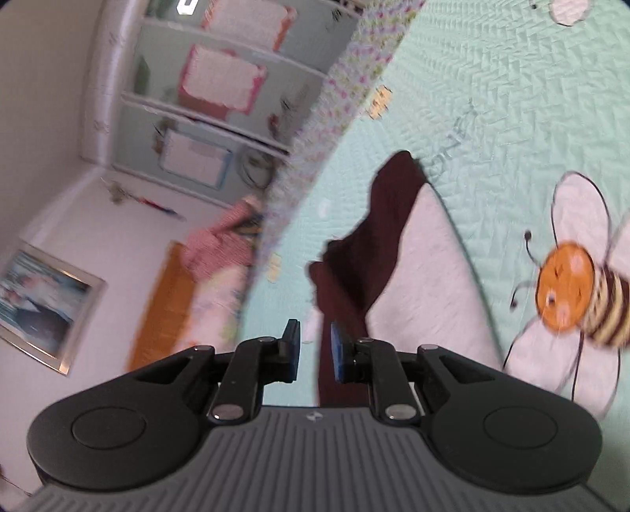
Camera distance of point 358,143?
55 centimetres
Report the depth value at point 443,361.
8 centimetres
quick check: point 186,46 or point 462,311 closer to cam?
point 462,311
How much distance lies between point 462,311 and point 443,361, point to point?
11 centimetres
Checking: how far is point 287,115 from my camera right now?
207 centimetres
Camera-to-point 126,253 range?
184 centimetres
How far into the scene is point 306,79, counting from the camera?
186 centimetres
